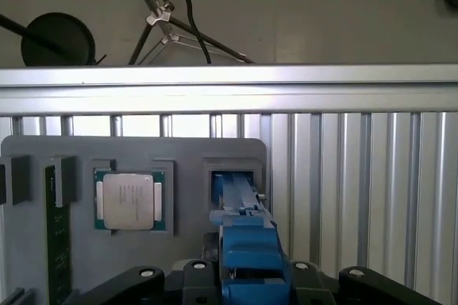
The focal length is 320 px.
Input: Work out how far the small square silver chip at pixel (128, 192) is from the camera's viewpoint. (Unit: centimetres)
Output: Roughly 23.3 cm from the viewpoint.
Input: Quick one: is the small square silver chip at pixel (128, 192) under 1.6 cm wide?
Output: no
